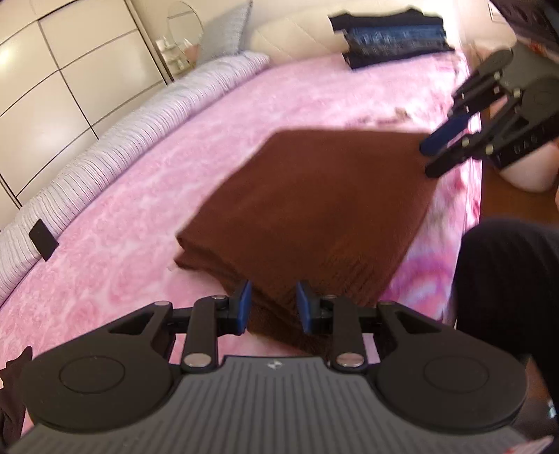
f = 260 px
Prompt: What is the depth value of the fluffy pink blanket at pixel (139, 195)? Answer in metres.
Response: That's 0.568 m.

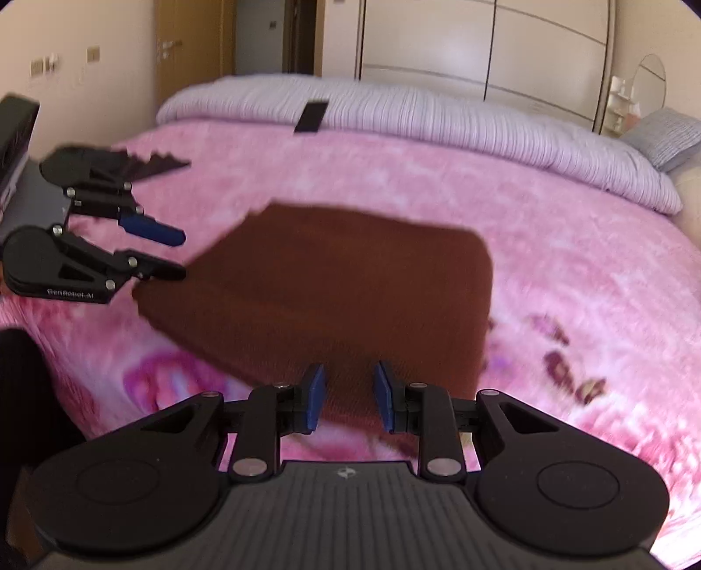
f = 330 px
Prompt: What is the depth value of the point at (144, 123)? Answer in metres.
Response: That's 1.763 m.

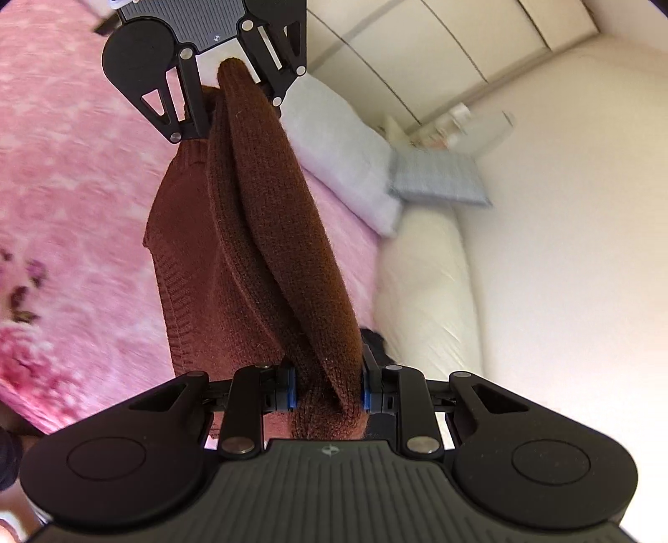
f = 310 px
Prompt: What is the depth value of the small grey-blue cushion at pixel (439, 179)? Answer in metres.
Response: That's 1.166 m.

